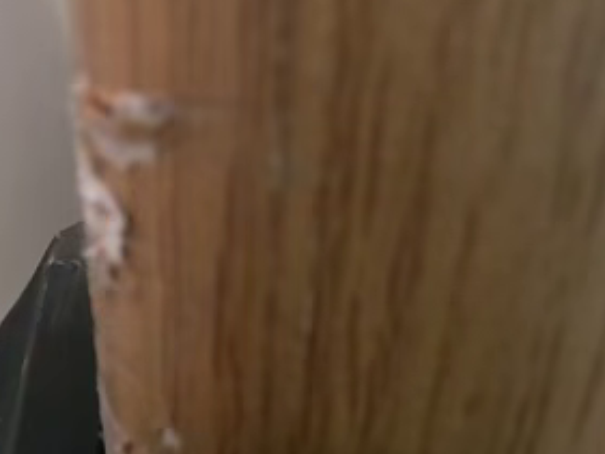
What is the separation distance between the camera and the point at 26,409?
2.51 inches

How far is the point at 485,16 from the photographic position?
1.79 inches

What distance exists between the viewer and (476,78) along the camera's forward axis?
4.7cm

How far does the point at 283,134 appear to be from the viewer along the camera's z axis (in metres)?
0.048

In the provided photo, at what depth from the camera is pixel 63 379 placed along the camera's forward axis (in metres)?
0.066

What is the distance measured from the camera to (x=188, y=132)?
0.048 meters

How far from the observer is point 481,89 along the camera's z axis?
0.047m

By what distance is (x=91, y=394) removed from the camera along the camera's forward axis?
65 millimetres
